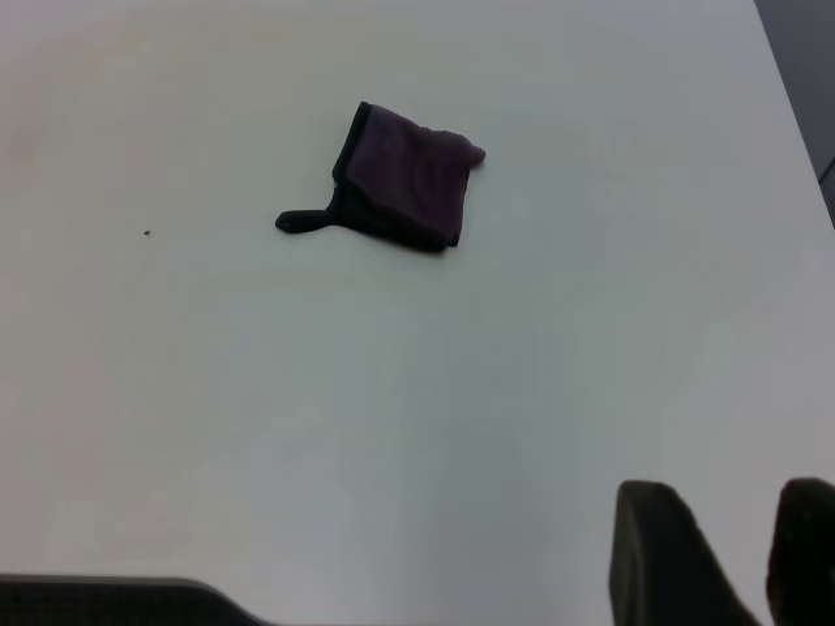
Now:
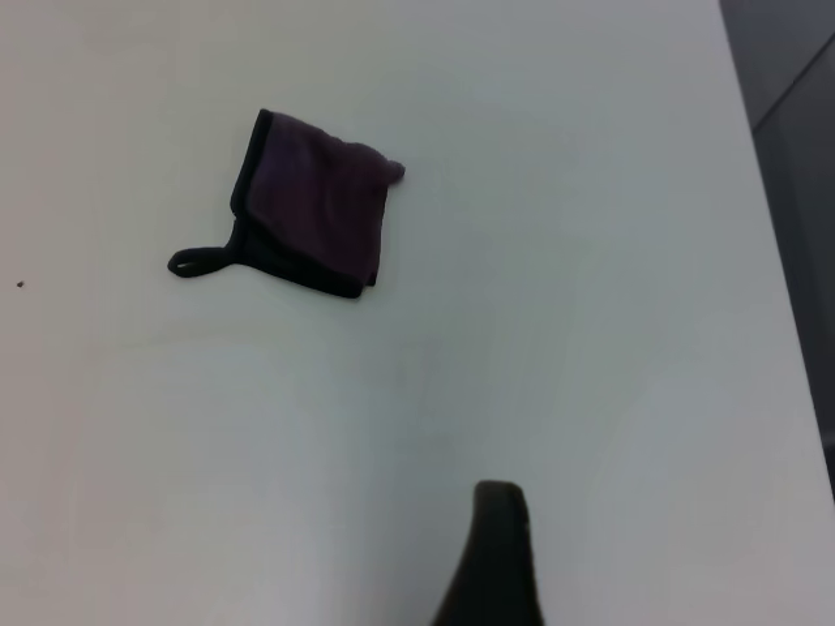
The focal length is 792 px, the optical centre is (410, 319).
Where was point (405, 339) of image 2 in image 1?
[485, 291]
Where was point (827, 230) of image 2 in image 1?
out of view
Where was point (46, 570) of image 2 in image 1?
[153, 461]
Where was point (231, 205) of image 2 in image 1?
[333, 174]
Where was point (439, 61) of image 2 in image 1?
[515, 81]
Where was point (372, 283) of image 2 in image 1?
[454, 244]
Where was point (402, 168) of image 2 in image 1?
[483, 153]
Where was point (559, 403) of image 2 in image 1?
[632, 350]
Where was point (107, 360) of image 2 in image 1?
[219, 295]
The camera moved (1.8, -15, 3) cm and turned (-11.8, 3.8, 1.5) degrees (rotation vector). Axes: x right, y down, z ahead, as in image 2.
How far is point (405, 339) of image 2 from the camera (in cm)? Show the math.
Match in image 1: (485, 291)
Lens distortion: small
Without the rotation = (485, 291) rotated by (11.8, -3.8, -1.5) degrees = (431, 123)
Parallax in y = 123 - 339 = -216 px
Pixels from centre = 123 - 319 = -196 px
Depth = (focal length * move down - pixels from centre * move ahead) / parallax = (792 * (-15) - (-196) * 3) / (-216) = (-11880 - (-588)) / (-216) = -11292 / (-216) = 52.3 cm
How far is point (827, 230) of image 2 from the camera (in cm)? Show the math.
Match in image 1: out of view, so can't triangulate
Depth: about 99.1 cm
